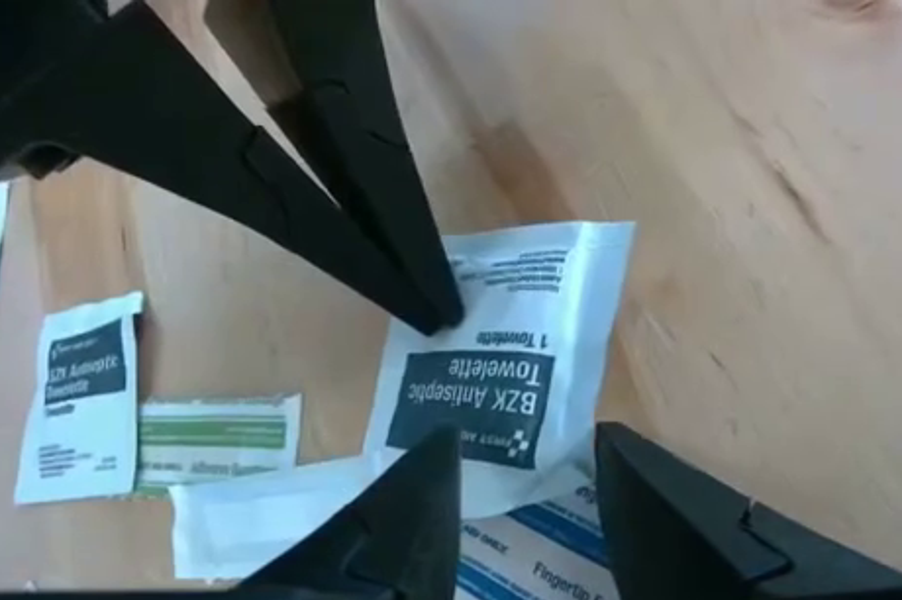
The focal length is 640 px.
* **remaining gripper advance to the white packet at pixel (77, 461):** 5.2 cm.
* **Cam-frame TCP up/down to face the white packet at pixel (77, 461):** Down.
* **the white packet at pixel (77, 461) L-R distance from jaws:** Left by 11.9 cm.
